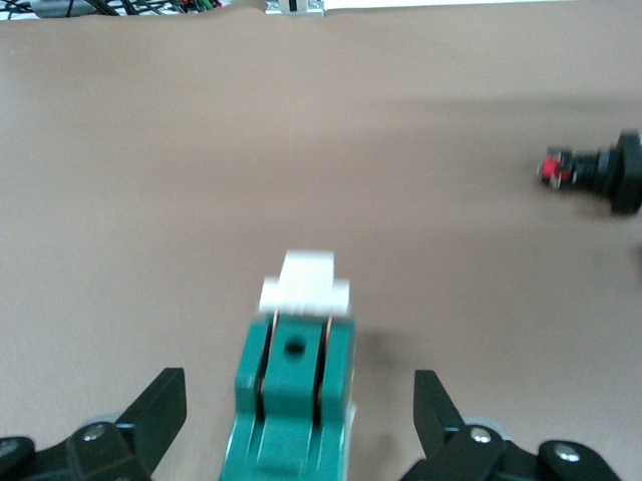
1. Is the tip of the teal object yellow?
No, it's white.
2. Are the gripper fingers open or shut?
The gripper fingers are open.
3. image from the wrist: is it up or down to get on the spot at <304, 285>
up
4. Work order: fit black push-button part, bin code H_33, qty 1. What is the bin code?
The bin code is H_33.
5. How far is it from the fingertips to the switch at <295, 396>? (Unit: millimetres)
~25 millimetres
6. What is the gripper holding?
Nothing visible.
